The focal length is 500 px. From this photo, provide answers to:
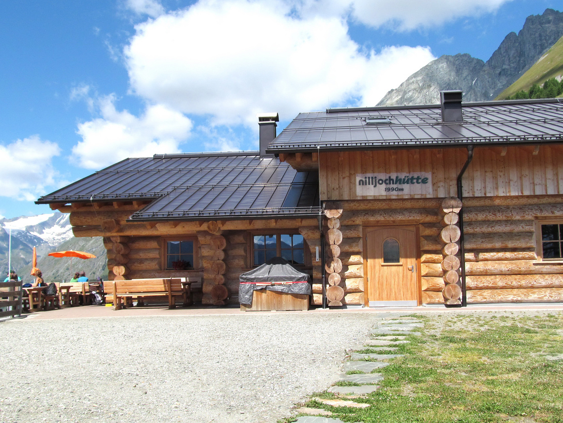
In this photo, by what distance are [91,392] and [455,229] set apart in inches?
403

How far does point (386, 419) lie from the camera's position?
4595mm

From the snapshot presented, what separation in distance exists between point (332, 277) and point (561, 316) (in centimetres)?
538

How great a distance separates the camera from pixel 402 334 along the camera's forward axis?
9222mm

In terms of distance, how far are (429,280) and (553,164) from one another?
14.7 ft

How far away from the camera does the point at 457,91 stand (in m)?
16.4

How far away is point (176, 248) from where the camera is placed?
1703 cm

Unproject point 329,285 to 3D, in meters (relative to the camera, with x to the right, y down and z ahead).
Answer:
(1.29, 2.01, 13.57)

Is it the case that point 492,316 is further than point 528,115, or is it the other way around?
point 528,115

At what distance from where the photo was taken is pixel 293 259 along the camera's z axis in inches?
610

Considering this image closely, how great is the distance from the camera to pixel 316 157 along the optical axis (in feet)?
46.0

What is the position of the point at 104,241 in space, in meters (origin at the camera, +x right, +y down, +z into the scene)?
(-6.28, 1.08, 17.66)

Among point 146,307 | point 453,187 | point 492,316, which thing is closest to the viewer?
point 492,316

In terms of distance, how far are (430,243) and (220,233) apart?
605 centimetres

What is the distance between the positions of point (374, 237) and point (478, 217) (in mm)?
2840

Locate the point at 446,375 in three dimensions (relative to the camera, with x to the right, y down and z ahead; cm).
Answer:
(200, 199, 607)

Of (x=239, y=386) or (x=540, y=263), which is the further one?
(x=540, y=263)

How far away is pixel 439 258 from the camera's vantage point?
541 inches

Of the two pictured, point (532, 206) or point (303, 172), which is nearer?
point (532, 206)

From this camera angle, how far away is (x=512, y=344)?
7.80 metres

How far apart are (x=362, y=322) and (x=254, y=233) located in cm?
567

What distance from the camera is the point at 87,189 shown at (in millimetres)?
17333

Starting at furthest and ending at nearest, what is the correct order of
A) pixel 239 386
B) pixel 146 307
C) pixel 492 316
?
pixel 146 307, pixel 492 316, pixel 239 386
